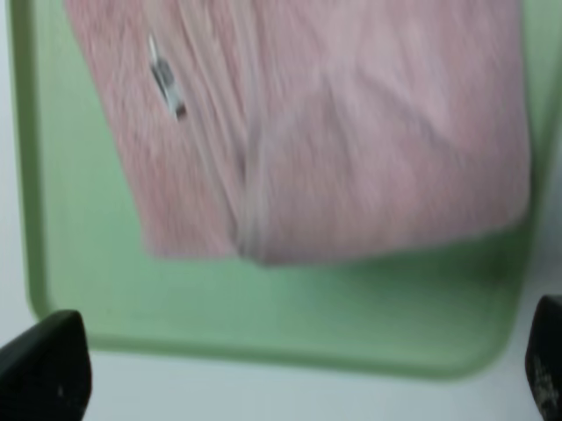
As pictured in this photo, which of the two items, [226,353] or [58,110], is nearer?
[58,110]

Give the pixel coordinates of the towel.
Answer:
[334,132]

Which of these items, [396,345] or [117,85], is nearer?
[117,85]

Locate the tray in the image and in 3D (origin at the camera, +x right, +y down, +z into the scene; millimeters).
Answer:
[264, 307], at (-8, 55, 298)

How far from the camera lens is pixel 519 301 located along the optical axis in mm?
292

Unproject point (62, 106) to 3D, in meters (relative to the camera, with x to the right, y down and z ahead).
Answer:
(-0.109, -0.051, 0.271)

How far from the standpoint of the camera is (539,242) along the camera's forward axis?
0.927 feet

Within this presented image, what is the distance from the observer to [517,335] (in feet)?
0.977

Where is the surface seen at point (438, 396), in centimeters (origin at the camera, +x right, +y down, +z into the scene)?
(9.2, 10.9, 31.2)

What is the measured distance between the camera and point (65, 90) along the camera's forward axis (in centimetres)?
26.9

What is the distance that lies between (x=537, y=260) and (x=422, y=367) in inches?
3.39

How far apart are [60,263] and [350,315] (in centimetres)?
16.3

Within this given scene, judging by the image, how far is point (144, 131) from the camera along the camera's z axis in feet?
0.830

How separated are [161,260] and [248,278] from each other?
0.049 metres

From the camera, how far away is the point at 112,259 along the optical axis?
0.293 m

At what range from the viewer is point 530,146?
265 millimetres

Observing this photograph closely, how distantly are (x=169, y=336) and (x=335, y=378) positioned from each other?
9.8 centimetres

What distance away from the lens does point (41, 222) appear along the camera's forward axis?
0.289m
